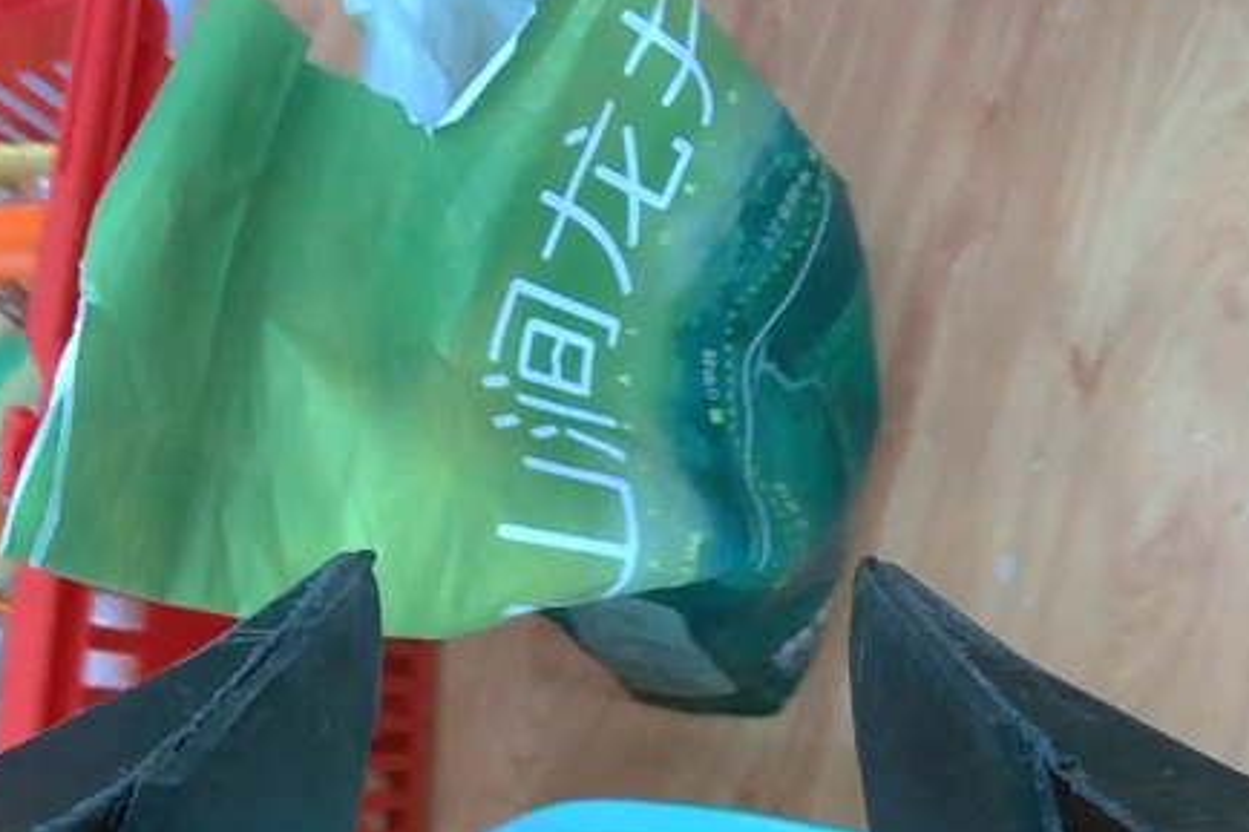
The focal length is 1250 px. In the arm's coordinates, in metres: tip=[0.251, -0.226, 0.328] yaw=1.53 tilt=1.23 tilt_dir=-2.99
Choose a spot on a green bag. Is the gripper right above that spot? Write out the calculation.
Green bag: at (470, 344)
Where the gripper would land: (1047, 738)
Offset right in the picture ≈ -0.095 m
Offset up in the picture ≈ 0.084 m
Picture right, in the arm's axes = (cos(yaw), sin(yaw)) = (cos(1.53), sin(1.53)) = (0.041, 0.999)
Picture up, in the arm's axes = (-sin(yaw), cos(yaw)) = (-0.999, 0.041)
Move = offset right * picture right + offset up * picture up = -0.095 * (0.041, 0.999) + 0.084 * (-0.999, 0.041) = (-0.088, -0.091) m
Target = tip + move = (0.251, -0.226) + (-0.088, -0.091) = (0.163, -0.317) m
Length of the move = sqrt((-0.088)^2 + (-0.091)^2) = 0.127 m
Lined up (within 0.02 m)? 0.127 >= 0.02, so no
